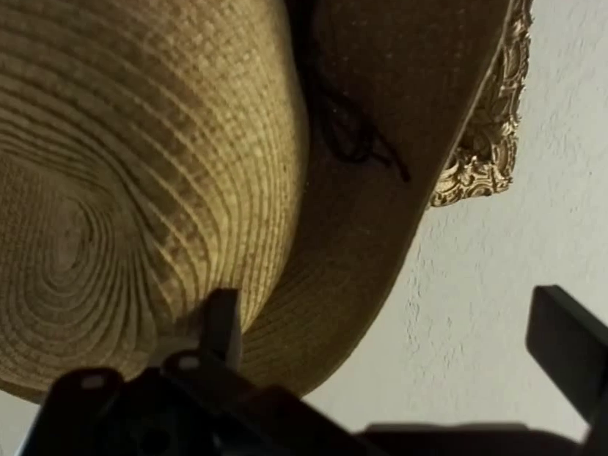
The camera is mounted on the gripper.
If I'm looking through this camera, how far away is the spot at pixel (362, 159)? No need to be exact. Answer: I'd estimate 8 in.
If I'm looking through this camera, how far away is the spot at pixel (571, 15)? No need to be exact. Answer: I'd estimate 20 in.
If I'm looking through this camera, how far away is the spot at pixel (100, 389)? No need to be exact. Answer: I'd estimate 4 in.
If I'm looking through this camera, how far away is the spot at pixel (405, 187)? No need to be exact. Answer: I'd estimate 8 in.
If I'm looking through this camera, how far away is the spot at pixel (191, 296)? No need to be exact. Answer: I'd estimate 6 in.
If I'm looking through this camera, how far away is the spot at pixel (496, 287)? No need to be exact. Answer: I'd estimate 22 in.
